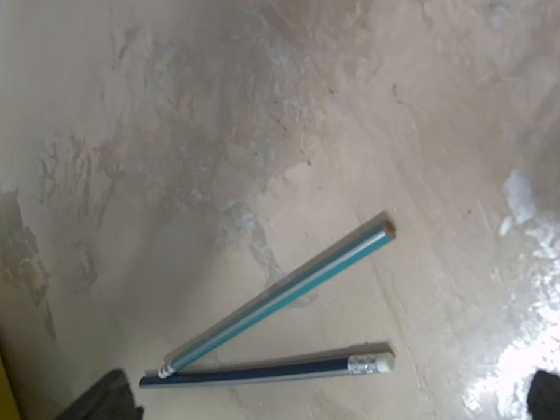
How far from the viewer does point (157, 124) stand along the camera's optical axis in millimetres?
212

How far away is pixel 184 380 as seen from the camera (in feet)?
0.873

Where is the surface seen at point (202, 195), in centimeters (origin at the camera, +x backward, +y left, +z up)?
(-21.0, 3.6, 0.8)

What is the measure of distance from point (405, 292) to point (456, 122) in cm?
6.7

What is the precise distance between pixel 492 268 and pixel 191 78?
14.5cm

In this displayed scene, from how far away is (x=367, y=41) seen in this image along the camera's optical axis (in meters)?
0.136

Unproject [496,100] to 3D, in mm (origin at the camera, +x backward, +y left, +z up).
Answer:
(-119, -68, 32)

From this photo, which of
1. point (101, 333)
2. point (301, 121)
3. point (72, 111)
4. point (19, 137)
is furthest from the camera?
point (101, 333)

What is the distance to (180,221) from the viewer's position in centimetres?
22.7

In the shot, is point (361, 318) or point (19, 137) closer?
point (361, 318)

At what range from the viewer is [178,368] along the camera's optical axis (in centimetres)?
27.2

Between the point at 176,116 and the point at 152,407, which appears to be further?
the point at 152,407

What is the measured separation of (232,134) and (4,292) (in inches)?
12.21

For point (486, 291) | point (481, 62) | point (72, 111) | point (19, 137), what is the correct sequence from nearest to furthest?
point (481, 62)
point (486, 291)
point (72, 111)
point (19, 137)

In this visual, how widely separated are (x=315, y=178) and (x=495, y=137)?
0.071m

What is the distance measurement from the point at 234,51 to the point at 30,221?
23.0 centimetres

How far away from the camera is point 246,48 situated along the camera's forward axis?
0.544 feet

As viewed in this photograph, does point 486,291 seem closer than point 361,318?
Yes

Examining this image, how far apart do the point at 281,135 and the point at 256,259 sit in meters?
0.062

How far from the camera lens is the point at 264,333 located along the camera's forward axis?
218 mm

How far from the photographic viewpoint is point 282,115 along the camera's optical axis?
0.167 metres

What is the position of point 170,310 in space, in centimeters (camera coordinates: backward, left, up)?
(-25.9, 6.2, -5.3)

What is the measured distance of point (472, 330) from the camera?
0.495ft
